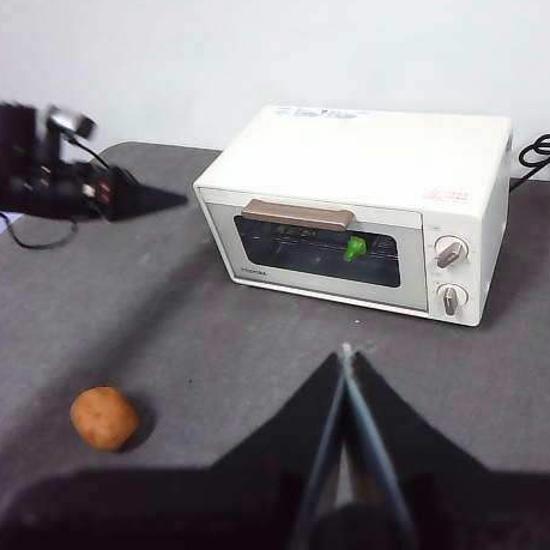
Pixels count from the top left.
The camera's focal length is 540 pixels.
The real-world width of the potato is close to 8.0 cm.
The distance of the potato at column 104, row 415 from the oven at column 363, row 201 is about 38.1 cm.
